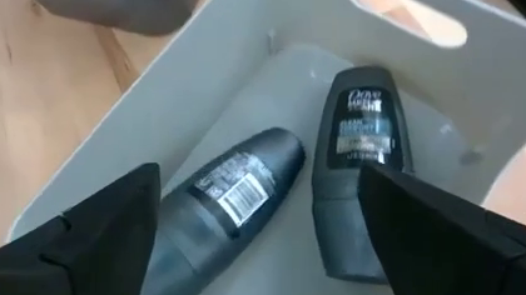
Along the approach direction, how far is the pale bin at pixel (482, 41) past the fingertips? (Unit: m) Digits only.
0.074
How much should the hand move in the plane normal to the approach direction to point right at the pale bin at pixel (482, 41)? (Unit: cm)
9.5 right; 2.5 up
